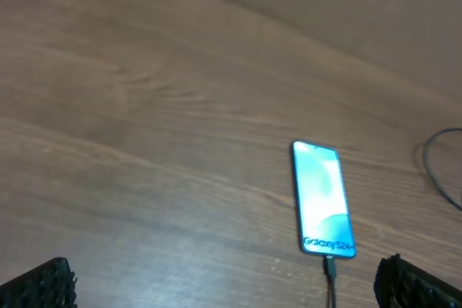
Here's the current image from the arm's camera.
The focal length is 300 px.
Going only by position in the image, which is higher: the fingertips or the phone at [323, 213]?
The phone at [323, 213] is higher in the image.
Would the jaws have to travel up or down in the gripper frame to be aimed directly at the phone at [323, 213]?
Go down.
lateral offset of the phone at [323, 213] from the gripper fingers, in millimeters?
Maybe 134 mm to the right.
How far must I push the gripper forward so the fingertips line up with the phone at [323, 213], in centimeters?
About 24.7 cm.
